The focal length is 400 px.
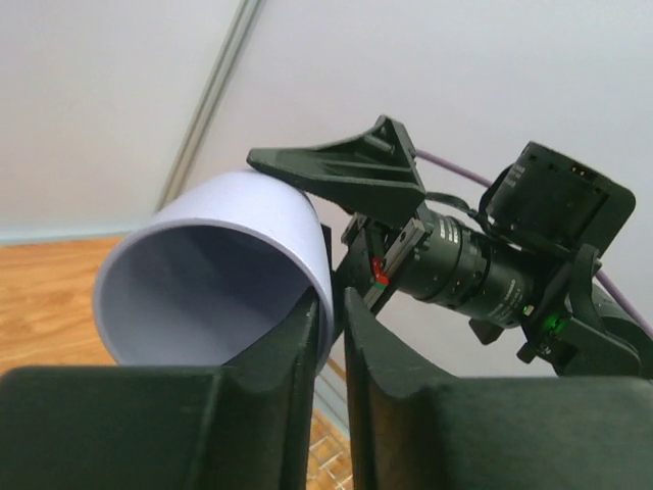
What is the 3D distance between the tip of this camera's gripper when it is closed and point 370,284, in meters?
0.07

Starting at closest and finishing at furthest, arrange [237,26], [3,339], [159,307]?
[159,307], [3,339], [237,26]

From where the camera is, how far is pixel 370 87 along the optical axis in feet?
2.18

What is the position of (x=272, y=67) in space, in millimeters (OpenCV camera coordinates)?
(-115, -343, 754)

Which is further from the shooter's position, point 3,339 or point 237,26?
point 237,26

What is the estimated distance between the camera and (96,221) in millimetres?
797

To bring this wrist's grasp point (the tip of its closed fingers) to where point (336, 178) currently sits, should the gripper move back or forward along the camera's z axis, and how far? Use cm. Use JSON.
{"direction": "forward", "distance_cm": 2.8}

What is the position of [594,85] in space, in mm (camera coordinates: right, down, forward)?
(341, -213, 515)

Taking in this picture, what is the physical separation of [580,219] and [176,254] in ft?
0.72

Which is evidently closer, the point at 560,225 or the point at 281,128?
the point at 560,225

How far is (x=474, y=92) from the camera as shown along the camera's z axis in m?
0.59

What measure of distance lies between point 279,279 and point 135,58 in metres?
0.65

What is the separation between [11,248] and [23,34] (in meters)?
0.34

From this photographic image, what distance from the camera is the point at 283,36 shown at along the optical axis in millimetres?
737

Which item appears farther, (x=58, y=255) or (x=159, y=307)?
(x=58, y=255)

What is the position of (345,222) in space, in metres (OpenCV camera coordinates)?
(0.021, -0.046, 0.713)

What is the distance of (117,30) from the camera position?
2.007 ft

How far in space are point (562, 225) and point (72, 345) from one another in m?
0.63

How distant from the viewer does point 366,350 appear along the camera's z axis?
0.293 feet

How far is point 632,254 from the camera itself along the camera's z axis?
1.685 ft

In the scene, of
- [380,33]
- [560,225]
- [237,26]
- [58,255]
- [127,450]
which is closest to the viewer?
[127,450]

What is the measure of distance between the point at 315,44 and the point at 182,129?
1.072 ft

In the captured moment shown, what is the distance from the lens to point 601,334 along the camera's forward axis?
22.6 cm

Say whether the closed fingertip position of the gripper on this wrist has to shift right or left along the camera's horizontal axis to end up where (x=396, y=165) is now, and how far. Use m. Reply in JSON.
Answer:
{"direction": "right", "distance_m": 0.035}

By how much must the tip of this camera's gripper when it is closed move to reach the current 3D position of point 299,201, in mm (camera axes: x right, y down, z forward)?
(-13, -40, 15)

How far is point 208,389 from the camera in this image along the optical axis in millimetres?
34

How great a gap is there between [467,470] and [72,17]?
73.7 centimetres
